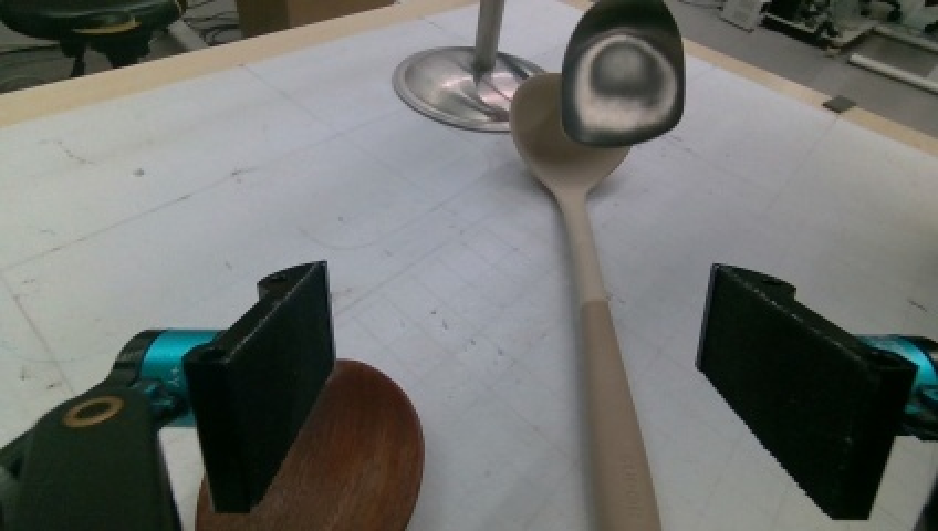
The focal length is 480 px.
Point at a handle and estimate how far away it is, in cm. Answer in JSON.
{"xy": [622, 487], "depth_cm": 17.7}
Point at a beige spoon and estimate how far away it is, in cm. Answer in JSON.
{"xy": [567, 164], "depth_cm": 32.2}
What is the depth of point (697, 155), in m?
0.38
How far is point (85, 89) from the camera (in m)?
0.34
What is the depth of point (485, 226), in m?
0.29
